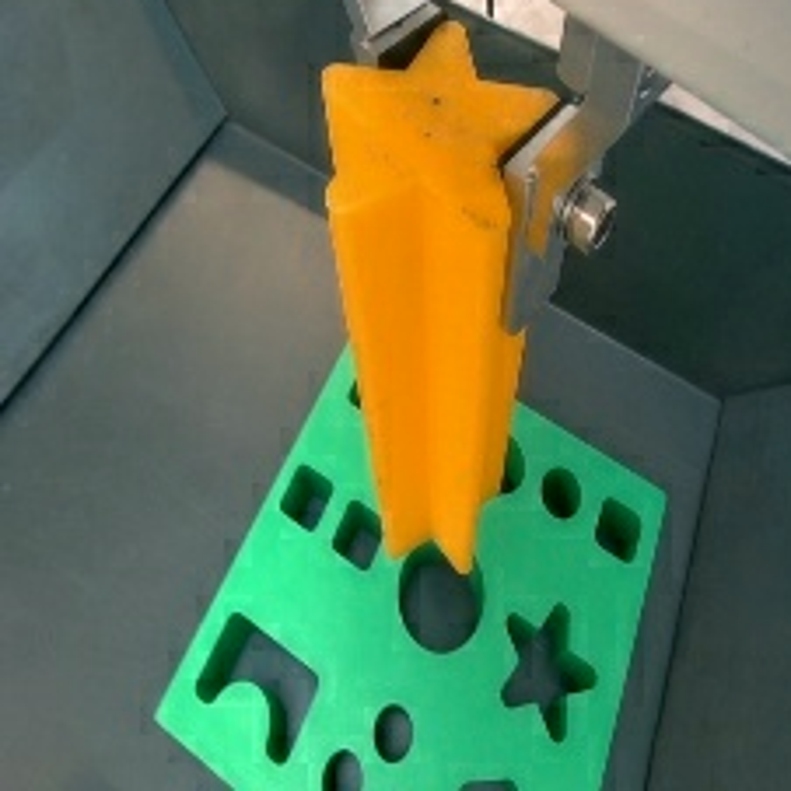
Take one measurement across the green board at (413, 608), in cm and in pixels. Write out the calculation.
Actual size ≈ 23.5 cm
Edge pixels: (238, 555), (623, 671)
Size in the image = sqrt((623 - 238)^2 + (671 - 555)^2) = 402 px
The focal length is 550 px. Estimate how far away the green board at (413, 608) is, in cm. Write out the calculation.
Distance from the camera = focal length * actual size / size in the image = 550 * 23.5 / 402 = 32.2 cm
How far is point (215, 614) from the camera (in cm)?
31.9
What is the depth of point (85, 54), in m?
0.46
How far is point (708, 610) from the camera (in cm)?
36.1
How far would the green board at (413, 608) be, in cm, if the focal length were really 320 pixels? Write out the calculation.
Distance from the camera = focal length * actual size / size in the image = 320 * 23.5 / 402 = 18.7 cm
